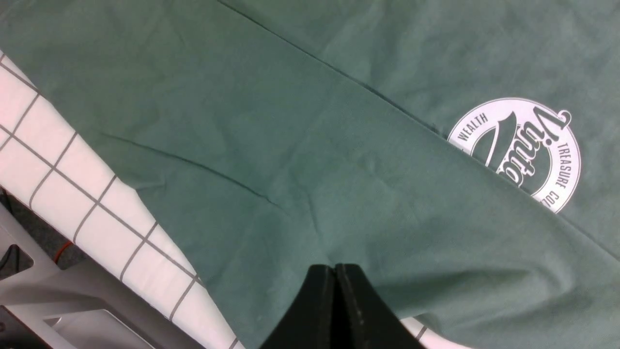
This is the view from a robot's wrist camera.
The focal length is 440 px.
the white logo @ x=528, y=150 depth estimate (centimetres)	27.9
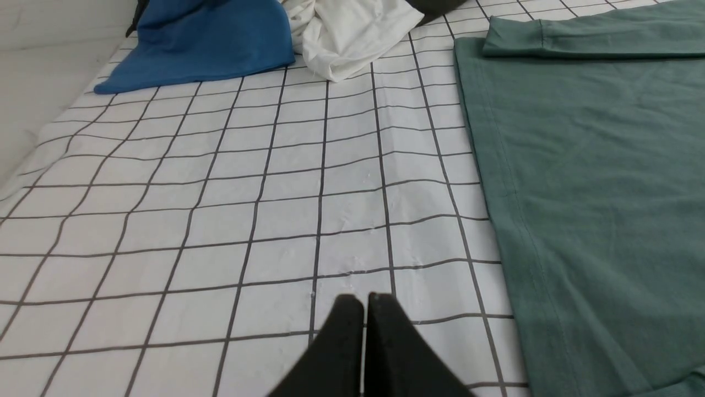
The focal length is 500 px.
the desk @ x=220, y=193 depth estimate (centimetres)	38.3
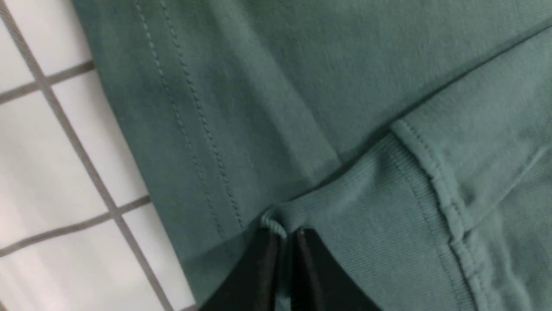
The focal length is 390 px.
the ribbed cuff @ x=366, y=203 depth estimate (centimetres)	11.7
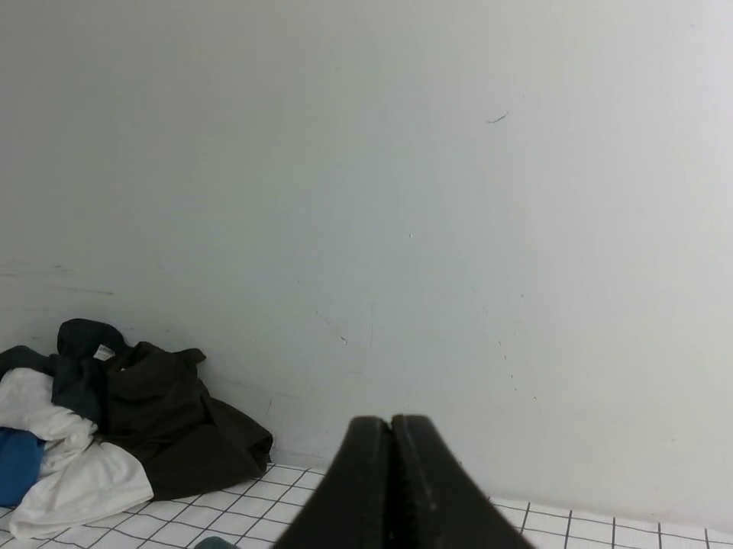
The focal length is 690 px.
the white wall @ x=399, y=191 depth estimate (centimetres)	79.2
